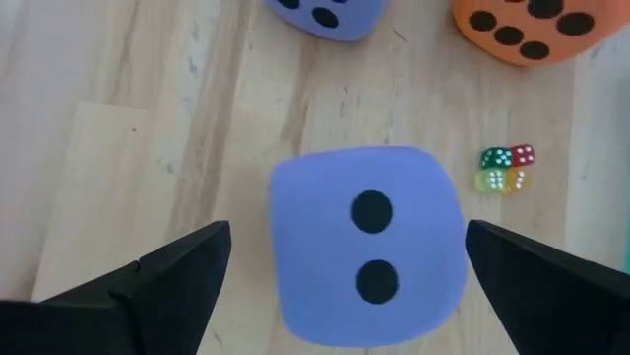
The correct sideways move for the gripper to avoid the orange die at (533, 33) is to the left.
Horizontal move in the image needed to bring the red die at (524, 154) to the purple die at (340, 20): left.
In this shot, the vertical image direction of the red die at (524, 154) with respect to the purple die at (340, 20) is down.
